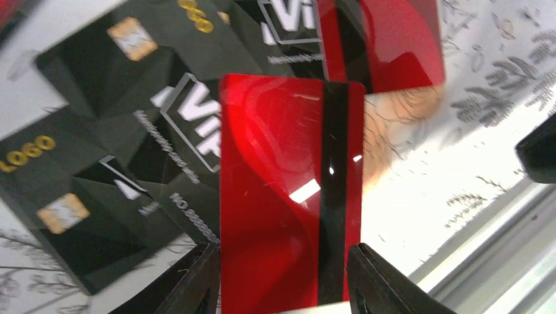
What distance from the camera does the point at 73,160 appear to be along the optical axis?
8.6cm

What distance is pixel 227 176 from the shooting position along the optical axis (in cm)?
9.6

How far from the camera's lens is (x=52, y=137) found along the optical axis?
3.32 inches

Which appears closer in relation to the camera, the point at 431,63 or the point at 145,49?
the point at 145,49

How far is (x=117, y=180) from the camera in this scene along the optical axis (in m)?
0.089

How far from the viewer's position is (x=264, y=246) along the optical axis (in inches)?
3.95

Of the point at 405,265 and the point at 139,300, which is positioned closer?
the point at 139,300

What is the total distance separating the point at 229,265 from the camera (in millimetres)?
98

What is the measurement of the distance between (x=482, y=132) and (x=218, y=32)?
0.119 metres

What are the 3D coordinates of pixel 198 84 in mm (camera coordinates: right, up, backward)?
(-27, 24, -93)

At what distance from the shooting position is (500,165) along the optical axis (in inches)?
5.07

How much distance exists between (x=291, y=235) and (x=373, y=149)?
4.6 cm

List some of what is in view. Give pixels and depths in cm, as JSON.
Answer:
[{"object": "red credit card", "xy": [288, 183], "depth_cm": 10.1}]

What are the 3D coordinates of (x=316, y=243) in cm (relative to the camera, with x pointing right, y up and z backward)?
(1.4, -3.2, -10.5)

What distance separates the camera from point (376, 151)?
112 mm

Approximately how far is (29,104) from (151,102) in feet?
0.110

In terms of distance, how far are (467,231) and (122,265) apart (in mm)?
139
